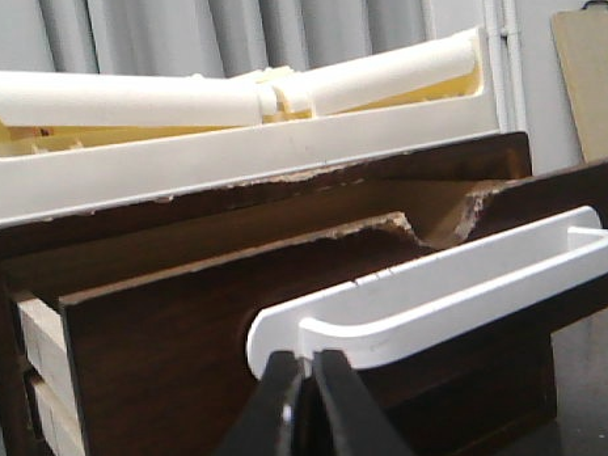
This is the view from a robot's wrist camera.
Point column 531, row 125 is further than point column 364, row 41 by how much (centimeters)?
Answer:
24.3 cm
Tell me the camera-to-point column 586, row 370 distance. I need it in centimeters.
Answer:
54.4 cm
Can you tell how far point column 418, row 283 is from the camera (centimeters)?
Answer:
26.4 cm
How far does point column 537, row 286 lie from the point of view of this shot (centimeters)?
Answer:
26.1 cm
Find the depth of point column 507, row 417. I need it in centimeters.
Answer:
43.8 cm
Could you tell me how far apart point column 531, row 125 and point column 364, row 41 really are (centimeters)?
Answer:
43.6 cm
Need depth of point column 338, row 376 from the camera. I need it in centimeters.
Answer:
10.0 cm
